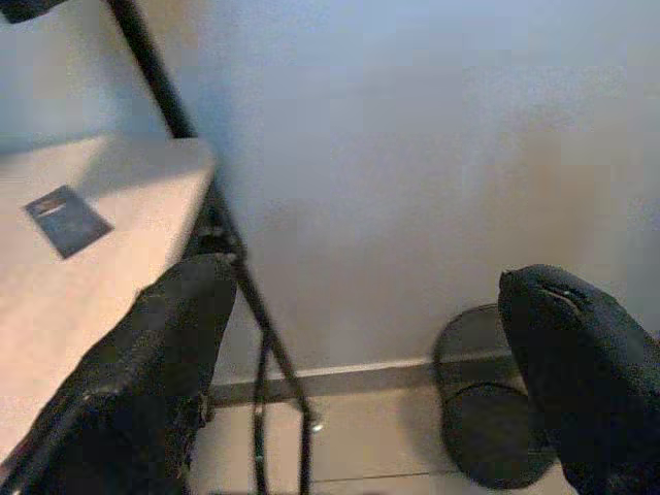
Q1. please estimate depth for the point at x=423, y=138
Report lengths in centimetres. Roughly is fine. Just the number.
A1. 51

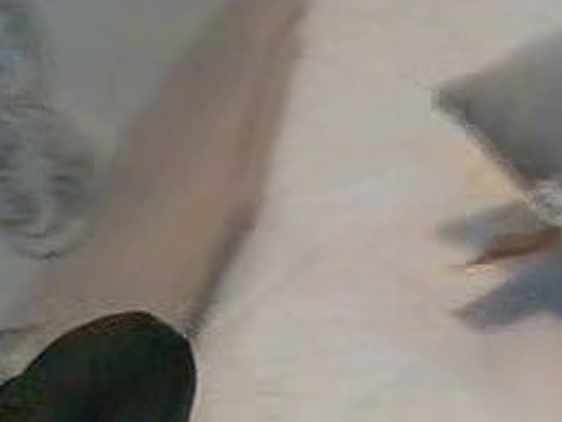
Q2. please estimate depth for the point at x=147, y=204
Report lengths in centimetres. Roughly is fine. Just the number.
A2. 50

